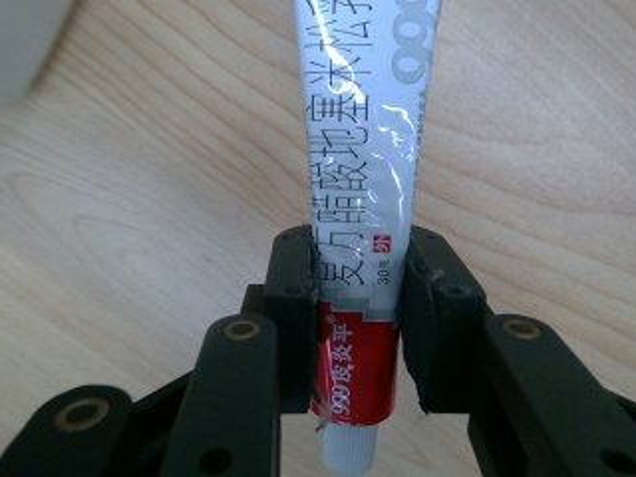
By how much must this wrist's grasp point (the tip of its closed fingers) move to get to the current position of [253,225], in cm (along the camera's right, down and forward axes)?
(-3.3, -1.1, 4.4)

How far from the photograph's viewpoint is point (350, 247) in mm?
88

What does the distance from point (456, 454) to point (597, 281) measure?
3.42 inches

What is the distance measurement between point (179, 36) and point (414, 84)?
10.0cm

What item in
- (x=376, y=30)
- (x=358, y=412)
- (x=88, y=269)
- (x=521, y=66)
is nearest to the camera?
(x=376, y=30)

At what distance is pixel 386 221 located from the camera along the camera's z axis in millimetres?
86

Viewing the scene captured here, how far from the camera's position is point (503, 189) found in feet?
0.479

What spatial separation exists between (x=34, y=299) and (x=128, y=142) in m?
0.076

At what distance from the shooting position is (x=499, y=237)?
15.0 cm

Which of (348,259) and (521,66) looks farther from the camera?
(521,66)

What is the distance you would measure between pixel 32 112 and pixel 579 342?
0.214 meters

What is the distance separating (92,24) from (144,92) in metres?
0.027

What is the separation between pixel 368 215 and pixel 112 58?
4.52 inches

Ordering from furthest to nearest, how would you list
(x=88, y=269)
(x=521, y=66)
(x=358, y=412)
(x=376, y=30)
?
(x=88, y=269), (x=521, y=66), (x=358, y=412), (x=376, y=30)

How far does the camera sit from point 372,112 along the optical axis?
77mm

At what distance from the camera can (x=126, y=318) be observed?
0.170 meters

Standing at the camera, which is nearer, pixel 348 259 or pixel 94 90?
pixel 348 259

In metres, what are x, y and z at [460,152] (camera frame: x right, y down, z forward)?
(0.048, -0.029, 0.144)

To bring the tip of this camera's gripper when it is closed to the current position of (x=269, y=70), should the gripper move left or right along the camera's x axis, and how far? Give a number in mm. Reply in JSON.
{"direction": "left", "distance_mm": 26}

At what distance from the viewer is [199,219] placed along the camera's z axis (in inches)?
6.20

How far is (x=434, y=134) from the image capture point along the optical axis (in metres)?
0.143

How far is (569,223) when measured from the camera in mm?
147

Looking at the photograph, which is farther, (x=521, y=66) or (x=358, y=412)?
(x=521, y=66)

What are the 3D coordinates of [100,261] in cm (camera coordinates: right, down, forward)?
(-8.3, 0.9, 16.5)

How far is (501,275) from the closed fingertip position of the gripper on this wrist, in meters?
0.070

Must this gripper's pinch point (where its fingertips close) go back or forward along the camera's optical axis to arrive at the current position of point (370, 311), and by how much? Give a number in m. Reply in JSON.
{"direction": "back", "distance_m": 0.020}

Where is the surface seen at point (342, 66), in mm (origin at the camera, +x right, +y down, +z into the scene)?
(4, -30, 74)
